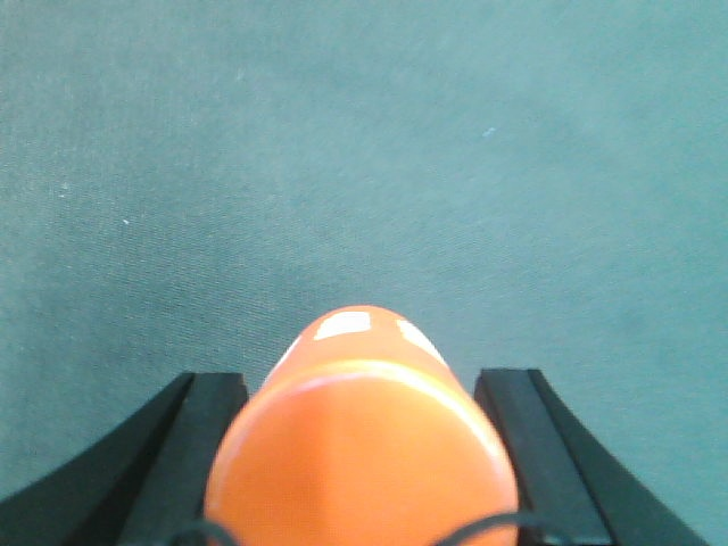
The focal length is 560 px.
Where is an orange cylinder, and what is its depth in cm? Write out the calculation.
Position in the image: (362, 446)
Edge pixels: (231, 425), (491, 425)
Size in the image = 491 - 231 = 260 px
Real size: about 3.9 cm
Distance = focal length * real size / size in the image = 560 * 3.9 / 260 = 8.4 cm
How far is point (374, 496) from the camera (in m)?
0.082
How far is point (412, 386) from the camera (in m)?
0.086
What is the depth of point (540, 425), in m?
0.090
